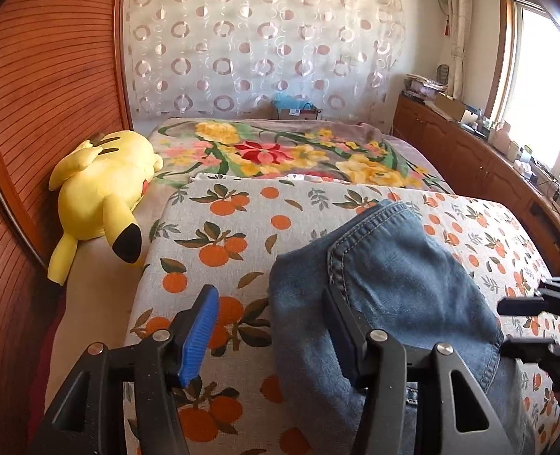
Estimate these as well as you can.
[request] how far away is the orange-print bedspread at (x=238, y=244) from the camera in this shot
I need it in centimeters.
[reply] Somewhere near 20.3 cm.
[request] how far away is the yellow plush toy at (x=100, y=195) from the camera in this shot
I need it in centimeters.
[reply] Somewhere near 35.7 cm.
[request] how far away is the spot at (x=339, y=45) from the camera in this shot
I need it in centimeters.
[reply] Somewhere near 137.1 cm.
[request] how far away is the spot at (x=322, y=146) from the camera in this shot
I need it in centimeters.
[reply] Somewhere near 97.1 cm.
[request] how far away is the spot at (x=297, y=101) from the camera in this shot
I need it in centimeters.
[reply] Somewhere near 164.0 cm.
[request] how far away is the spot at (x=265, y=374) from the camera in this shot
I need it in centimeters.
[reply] Somewhere near 12.8 cm.
